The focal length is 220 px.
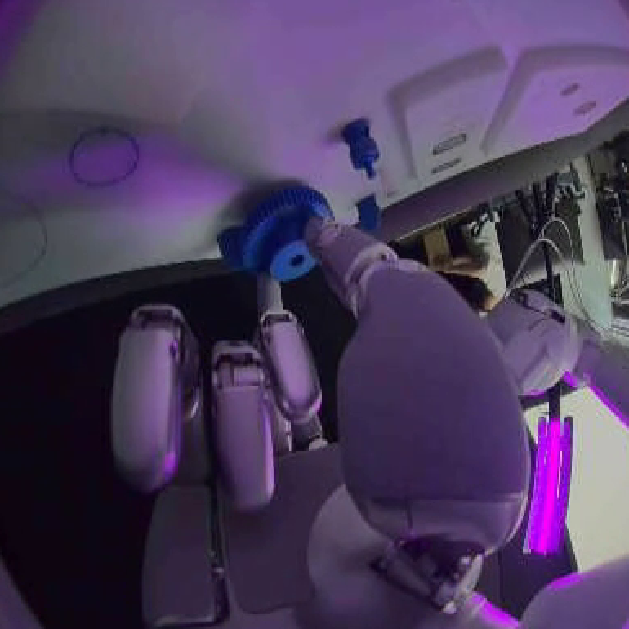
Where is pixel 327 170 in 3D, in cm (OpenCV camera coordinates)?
(0.7, -7.0, 12.3)

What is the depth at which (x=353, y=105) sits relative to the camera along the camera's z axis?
7.5 centimetres

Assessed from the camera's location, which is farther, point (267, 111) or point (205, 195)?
point (205, 195)

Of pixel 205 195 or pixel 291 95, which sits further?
pixel 205 195

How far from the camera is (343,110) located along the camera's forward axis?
0.251 feet

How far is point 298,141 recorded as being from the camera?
3.51 inches

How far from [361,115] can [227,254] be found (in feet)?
0.32

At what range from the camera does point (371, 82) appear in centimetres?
6.4

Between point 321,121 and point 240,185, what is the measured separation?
0.160ft

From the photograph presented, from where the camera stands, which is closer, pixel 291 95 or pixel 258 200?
pixel 291 95

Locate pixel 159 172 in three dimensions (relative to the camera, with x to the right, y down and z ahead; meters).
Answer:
(-0.062, -0.045, 0.069)

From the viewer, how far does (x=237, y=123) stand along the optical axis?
6.7cm

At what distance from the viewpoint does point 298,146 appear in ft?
0.30

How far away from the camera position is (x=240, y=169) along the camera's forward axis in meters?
0.09

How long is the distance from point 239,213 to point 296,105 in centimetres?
7.4

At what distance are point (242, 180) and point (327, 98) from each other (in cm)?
5.4

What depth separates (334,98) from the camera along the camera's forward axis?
6.9 centimetres

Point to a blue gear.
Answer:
[281,234]
